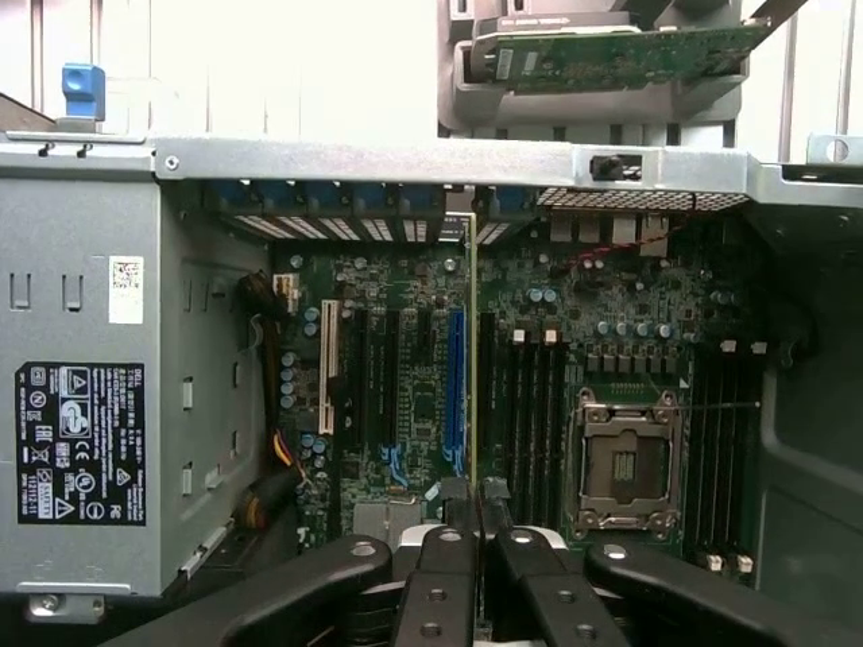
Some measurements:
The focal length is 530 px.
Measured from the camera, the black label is 20 cm away.
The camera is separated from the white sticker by 20 cm.
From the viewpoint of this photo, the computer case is 20 cm away.
